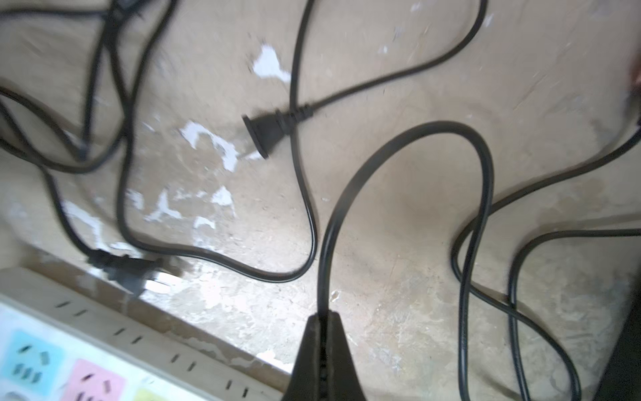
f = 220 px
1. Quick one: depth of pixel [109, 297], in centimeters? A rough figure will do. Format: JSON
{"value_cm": 17}
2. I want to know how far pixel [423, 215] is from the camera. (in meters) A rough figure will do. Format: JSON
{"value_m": 0.17}
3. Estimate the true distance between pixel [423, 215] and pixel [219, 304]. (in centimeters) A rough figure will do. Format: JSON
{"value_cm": 17}
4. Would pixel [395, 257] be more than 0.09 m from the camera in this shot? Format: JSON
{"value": true}
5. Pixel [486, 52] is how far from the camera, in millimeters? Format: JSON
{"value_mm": 167}
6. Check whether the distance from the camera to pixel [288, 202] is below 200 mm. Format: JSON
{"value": true}
